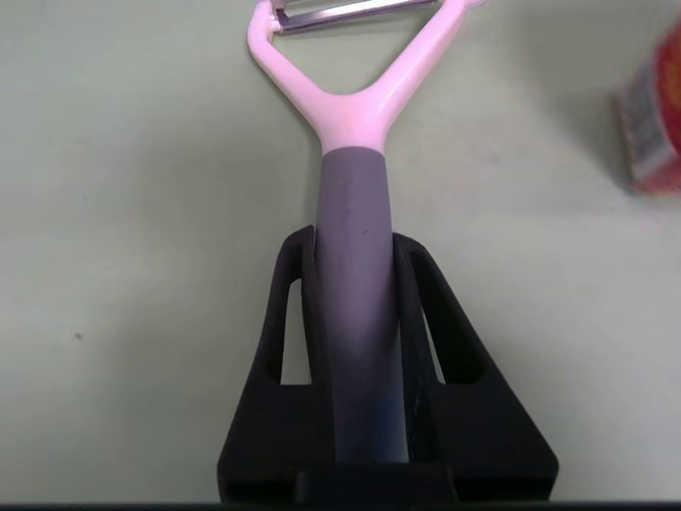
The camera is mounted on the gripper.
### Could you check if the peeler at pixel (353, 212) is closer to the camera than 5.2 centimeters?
no

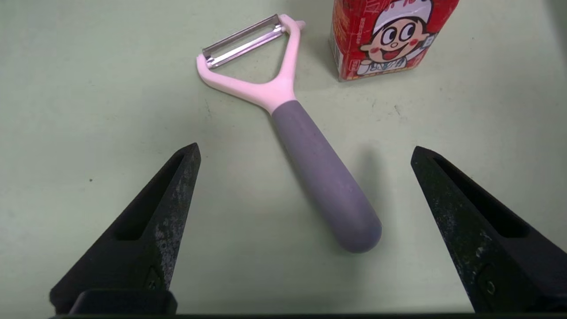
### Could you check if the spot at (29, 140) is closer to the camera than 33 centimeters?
yes

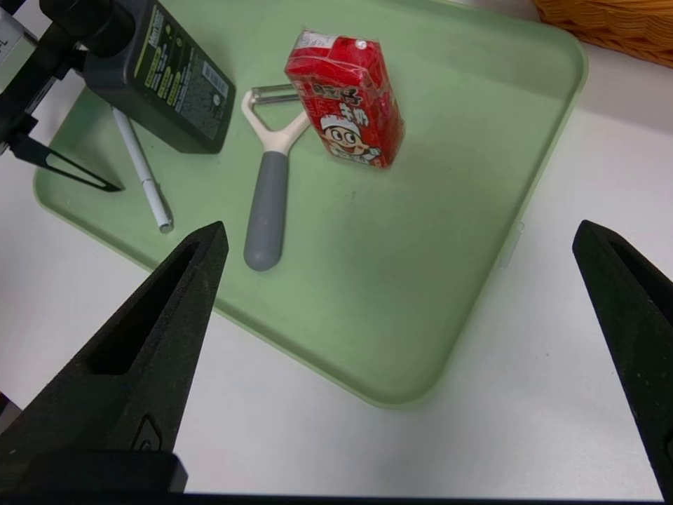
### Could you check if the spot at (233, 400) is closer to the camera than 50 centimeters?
yes

